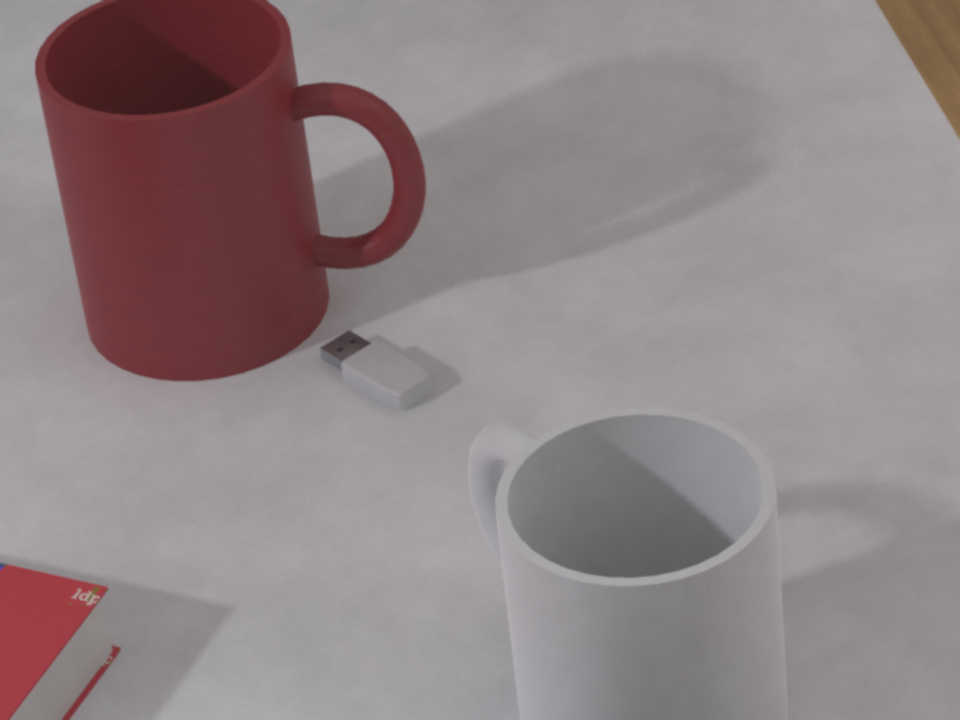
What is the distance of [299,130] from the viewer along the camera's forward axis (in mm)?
1003

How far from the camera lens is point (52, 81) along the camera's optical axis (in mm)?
1004

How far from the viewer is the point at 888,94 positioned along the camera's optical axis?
1112mm

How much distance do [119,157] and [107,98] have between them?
6.6cm

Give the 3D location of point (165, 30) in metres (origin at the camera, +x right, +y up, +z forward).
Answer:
(-0.097, 0.101, 1.031)

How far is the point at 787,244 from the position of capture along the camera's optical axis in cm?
104.9

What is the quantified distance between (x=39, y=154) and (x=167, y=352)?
0.474ft

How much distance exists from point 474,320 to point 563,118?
114mm

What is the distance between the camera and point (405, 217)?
3.313 ft

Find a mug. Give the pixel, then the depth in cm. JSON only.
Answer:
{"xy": [203, 182], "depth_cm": 97.9}

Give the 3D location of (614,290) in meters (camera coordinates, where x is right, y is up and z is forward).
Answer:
(0.042, 0.021, 1.038)

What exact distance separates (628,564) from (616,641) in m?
0.073

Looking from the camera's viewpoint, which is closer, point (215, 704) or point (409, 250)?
point (215, 704)

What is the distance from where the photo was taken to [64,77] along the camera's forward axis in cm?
101.5

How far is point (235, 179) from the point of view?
98.3cm

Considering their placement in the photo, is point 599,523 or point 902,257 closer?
point 599,523

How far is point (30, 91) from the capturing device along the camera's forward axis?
1.164 meters

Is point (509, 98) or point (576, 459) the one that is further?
point (509, 98)
